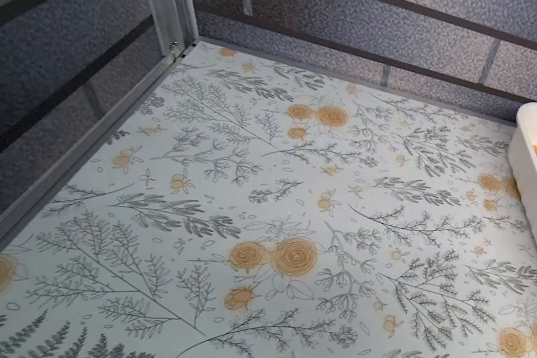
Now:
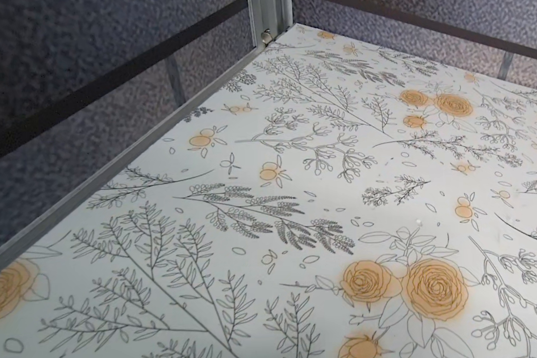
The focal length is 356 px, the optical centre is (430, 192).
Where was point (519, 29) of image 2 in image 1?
[392, 48]
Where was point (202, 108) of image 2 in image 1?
[120, 132]
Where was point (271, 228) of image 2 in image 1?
[180, 224]
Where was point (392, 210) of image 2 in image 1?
[270, 206]
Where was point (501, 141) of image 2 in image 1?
[365, 146]
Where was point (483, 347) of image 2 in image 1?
[320, 289]
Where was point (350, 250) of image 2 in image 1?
[237, 235]
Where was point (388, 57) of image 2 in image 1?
[281, 73]
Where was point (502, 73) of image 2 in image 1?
[384, 81]
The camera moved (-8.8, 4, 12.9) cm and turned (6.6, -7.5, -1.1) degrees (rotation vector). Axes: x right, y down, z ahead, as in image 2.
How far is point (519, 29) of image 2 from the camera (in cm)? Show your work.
Match in image 1: (392, 48)
Lens distortion: small, but non-square pixels can throw off triangulation
Estimated depth ≈ 41.3 cm
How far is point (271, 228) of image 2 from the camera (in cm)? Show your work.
Match in image 1: (180, 224)
Lens distortion: small
With the camera's turn undone = (180, 224) rotated by (-6.6, 7.5, 1.1) degrees = (240, 258)
Shift in x = 240 − 271 = -31 px
Pixels from centre = 240 − 430 = -190 px
Depth = (focal length × move right − pixels from centre × move ahead) / shift = (356 × (-8.8) − (-190) × 12.9) / (-31) = (-3132.8 − (-2451)) / (-31) = -681.8 / (-31) = 22.0 cm
